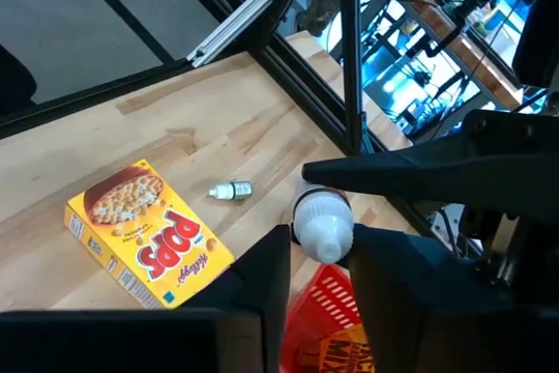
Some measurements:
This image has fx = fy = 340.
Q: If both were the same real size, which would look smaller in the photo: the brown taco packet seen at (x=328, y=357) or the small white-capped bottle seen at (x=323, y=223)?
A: the brown taco packet
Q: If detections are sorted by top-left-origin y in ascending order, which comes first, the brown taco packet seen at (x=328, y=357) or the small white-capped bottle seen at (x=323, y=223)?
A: the small white-capped bottle
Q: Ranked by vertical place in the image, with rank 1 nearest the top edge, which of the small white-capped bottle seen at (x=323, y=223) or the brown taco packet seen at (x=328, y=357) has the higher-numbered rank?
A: the brown taco packet
